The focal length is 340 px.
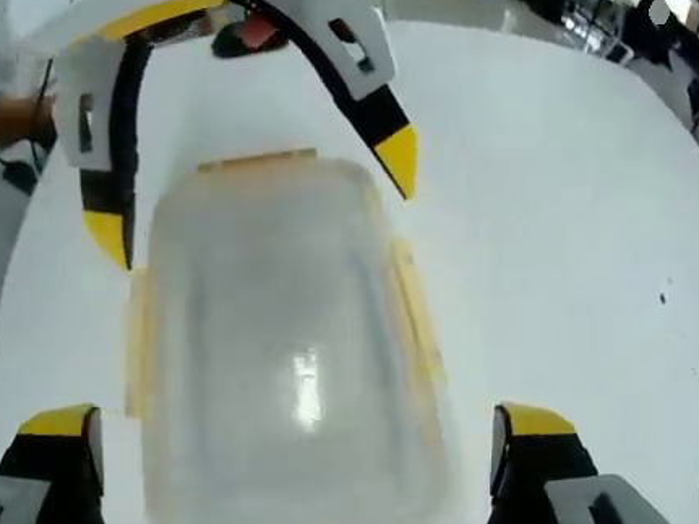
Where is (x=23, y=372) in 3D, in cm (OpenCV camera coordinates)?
(-22.9, 8.5, 15.4)

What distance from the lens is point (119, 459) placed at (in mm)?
143

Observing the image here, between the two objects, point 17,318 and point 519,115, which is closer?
point 17,318

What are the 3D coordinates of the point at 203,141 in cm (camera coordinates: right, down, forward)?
(-12.7, -10.7, 27.2)

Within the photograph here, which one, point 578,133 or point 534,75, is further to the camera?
point 534,75

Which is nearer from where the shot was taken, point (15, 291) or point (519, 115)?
point (15, 291)

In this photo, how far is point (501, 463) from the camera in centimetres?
8.1

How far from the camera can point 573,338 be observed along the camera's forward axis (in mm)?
208

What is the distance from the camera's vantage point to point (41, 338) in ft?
0.55

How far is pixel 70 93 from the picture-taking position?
3.24 inches

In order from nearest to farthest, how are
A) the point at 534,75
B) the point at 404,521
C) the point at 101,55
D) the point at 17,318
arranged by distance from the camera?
the point at 101,55, the point at 404,521, the point at 17,318, the point at 534,75

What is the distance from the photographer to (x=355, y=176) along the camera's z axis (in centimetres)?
26.1

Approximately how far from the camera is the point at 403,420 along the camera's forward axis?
0.18 m

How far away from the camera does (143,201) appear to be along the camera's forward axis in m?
0.23

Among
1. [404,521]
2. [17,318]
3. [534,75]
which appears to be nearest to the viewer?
[404,521]

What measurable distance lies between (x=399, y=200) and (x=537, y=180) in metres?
0.15

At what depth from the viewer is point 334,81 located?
11.6 centimetres

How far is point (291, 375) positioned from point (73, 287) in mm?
174

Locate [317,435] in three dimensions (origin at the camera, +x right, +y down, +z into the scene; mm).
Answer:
(-15, 94, 168)

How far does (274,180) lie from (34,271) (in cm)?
21.9

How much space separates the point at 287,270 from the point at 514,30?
3.40 meters

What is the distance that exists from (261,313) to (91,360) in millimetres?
121

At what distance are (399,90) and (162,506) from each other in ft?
1.34
